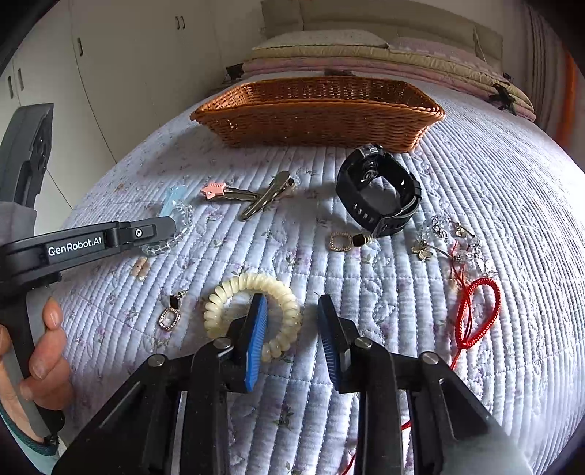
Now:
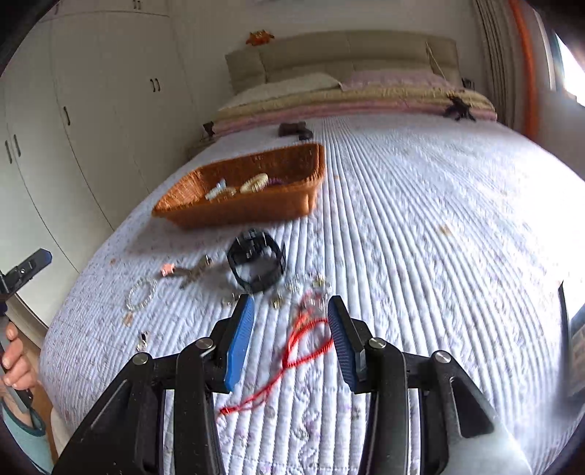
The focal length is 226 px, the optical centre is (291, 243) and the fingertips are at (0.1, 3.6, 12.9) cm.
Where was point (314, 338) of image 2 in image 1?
[477, 306]
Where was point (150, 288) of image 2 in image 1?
[182, 218]
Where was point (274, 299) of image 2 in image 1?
[416, 246]
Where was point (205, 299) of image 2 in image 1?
[293, 239]
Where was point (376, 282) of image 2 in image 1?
[507, 243]
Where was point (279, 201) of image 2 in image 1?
[395, 124]
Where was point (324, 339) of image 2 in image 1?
[488, 308]
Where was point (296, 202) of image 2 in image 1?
[410, 130]
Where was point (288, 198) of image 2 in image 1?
[407, 123]
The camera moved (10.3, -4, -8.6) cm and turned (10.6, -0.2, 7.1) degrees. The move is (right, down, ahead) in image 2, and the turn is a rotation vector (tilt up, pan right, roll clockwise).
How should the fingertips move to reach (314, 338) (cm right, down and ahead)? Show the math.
In image 1: (477, 306)
Lens distortion: too large to triangulate
Estimated depth ≈ 18.1 cm
Right of the camera ≈ 1.9 cm
Down from the camera ≈ 8.2 cm
Offset = (right, down, depth) - fingertips = (1.9, 8.2, 18.1) - (0.1, 3.6, 12.9) = (1.8, 4.6, 5.2) cm
Would closing now pinch that exact spot? no
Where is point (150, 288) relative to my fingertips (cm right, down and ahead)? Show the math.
In image 1: (182, 218)
Lens distortion: too large to triangulate
Estimated depth ≈ 27.3 cm
Right of the camera ≈ -20.3 cm
Down from the camera ≈ 6.5 cm
Offset = (right, down, depth) - fingertips = (-20.3, 6.5, 27.3) - (0.1, 3.6, 12.9) = (-20.4, 2.9, 14.4) cm
Would closing now pinch that exact spot? no
